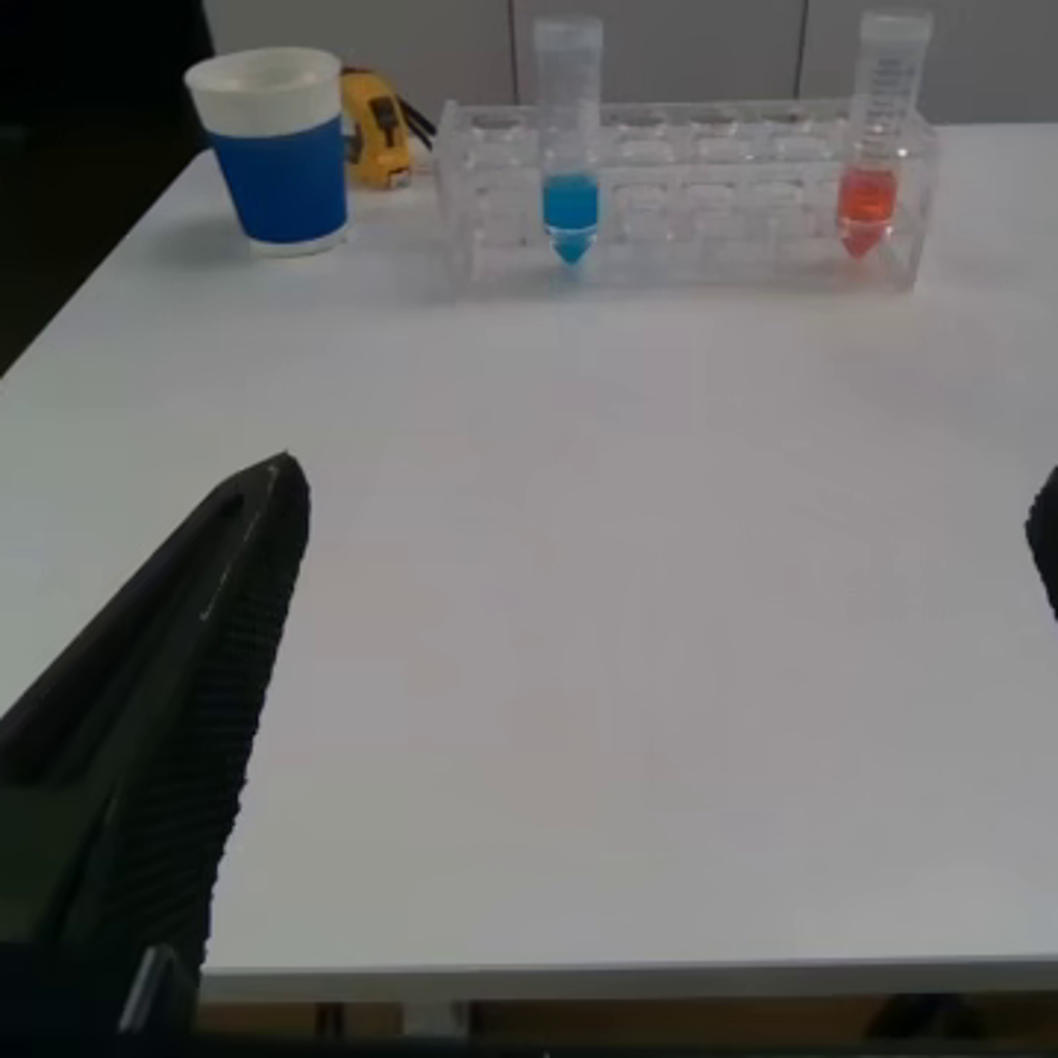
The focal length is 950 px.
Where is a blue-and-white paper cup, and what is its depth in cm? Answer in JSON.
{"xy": [265, 92], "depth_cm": 46.0}
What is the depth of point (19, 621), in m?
0.32
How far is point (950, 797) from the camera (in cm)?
25.6
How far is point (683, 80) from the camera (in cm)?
132.7
